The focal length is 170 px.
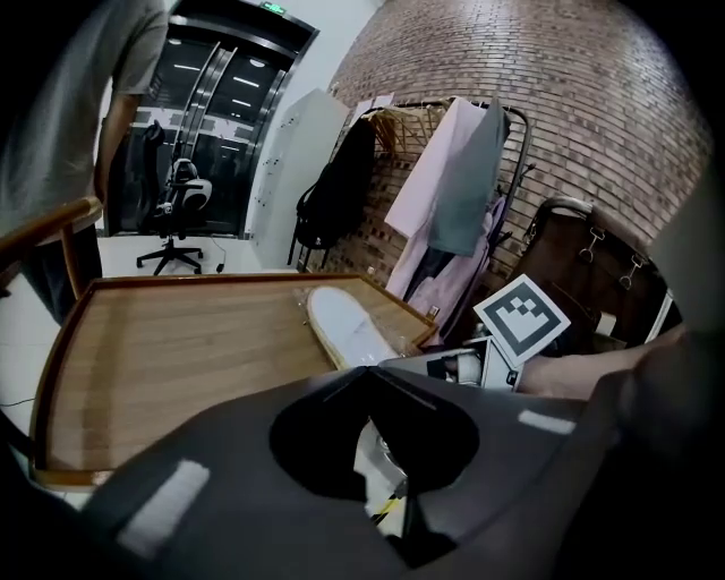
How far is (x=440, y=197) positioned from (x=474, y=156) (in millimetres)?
144

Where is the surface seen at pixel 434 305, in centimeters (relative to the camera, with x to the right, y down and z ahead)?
(21.6, 5.5, 49.9)

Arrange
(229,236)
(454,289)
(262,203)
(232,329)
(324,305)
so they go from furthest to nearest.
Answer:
1. (229,236)
2. (262,203)
3. (454,289)
4. (324,305)
5. (232,329)

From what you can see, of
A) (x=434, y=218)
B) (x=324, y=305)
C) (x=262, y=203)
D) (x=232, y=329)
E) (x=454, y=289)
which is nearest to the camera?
(x=232, y=329)

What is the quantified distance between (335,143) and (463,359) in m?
1.931

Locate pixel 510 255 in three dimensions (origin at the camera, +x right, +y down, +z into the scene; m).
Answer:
(0.566, -0.124, 0.536)

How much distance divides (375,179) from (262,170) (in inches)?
68.43

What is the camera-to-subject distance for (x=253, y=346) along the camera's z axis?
0.185m

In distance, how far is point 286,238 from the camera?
1.610m

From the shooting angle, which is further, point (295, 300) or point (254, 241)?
point (254, 241)

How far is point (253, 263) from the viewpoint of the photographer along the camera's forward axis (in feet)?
5.550

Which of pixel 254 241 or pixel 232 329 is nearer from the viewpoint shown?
pixel 232 329

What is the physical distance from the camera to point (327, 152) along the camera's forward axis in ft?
4.478

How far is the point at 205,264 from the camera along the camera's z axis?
1312 millimetres

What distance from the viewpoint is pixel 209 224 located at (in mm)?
1824

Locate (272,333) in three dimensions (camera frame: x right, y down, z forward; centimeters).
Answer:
(-12.6, 6.4, 21.6)

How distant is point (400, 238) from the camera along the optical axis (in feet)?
3.368

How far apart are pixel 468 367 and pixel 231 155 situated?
2.890 meters

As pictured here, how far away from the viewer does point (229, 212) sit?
6.247ft

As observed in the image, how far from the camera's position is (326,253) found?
134.3cm

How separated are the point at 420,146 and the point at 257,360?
1.278 m

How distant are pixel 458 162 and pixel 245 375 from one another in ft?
1.903

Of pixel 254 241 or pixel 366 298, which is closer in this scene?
pixel 366 298
